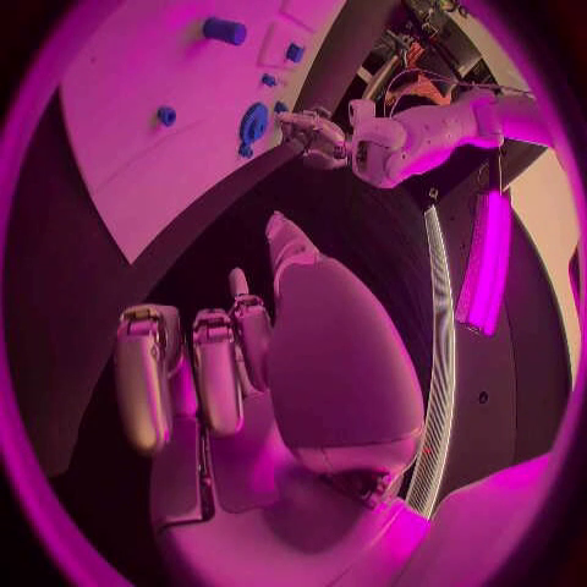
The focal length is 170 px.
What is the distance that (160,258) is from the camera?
0.228 m

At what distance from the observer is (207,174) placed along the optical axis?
211 millimetres

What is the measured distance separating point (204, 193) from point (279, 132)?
0.711ft

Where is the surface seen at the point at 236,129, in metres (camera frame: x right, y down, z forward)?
(-0.080, -0.202, 0.197)

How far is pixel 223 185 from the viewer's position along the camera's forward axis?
10.89 inches

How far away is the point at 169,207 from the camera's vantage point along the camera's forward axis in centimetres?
17.8

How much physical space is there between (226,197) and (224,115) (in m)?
0.173

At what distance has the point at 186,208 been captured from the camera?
0.220 m

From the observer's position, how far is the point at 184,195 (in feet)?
0.630

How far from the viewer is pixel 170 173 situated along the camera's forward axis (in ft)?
0.474

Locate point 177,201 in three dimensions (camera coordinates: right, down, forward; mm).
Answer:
(-157, -105, 188)

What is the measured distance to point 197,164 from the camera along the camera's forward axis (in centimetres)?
17.9

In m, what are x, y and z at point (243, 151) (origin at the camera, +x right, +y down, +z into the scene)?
(-0.078, -0.198, 0.239)

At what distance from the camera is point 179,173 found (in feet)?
0.519
